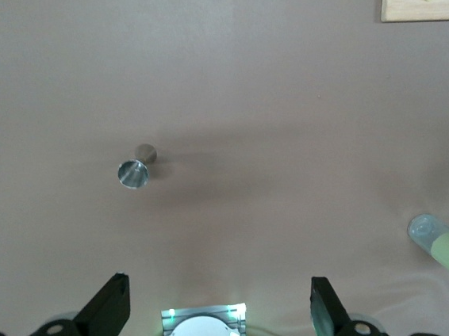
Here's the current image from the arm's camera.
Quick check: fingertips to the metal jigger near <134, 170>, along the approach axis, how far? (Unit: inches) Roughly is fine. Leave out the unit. 13
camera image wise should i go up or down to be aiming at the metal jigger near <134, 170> up
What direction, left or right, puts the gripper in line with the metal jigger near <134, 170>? left
